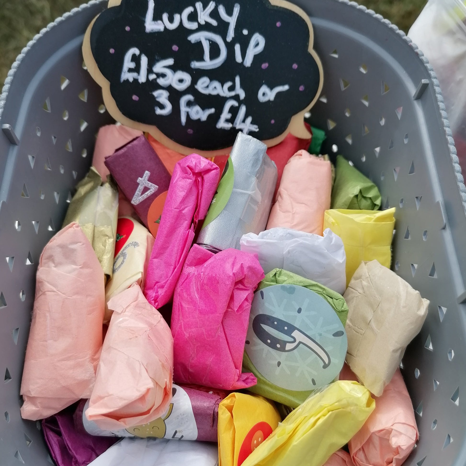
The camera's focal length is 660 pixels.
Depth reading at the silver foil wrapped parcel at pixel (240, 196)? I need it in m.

0.514 m

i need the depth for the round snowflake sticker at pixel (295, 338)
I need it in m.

0.473 m

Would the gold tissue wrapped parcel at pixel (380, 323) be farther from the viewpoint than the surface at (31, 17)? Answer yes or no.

no

